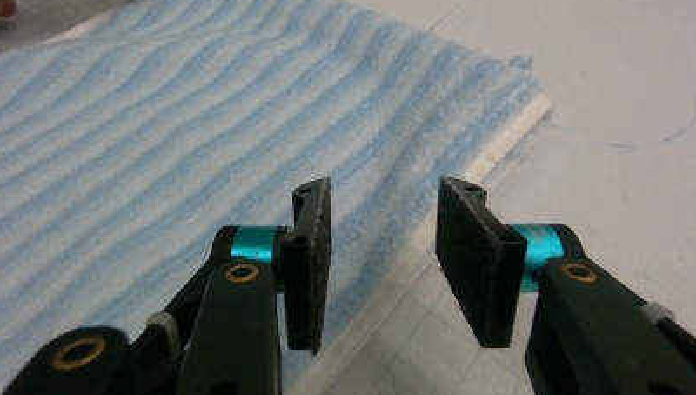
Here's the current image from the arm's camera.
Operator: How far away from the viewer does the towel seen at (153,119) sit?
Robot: The depth is 19.3 cm.
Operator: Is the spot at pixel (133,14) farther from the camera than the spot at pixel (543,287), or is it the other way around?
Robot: The spot at pixel (133,14), by depth.
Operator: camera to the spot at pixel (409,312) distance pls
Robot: Estimated at 12.8 cm.
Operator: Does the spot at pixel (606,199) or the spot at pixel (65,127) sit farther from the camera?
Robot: The spot at pixel (65,127) lies farther out.
